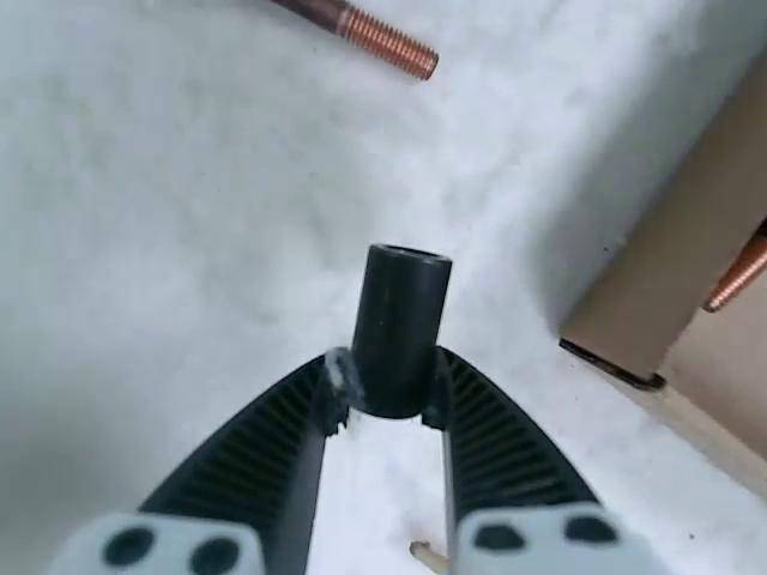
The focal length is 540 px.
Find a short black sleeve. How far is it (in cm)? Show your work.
Position in the image: (400, 320)
Edges: (381, 417), (412, 249)
Size in the image = √((412 - 381)² + (417 - 249)²) = 171 px
Actual size ≈ 3.8 cm
Depth = focal length × actual size / size in the image = 540 × 3.8 / 171 = 12.0 cm
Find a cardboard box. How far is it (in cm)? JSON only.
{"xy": [671, 268], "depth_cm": 15.3}
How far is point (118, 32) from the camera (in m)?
0.16
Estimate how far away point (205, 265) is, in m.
0.16
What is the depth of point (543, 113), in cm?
17.2
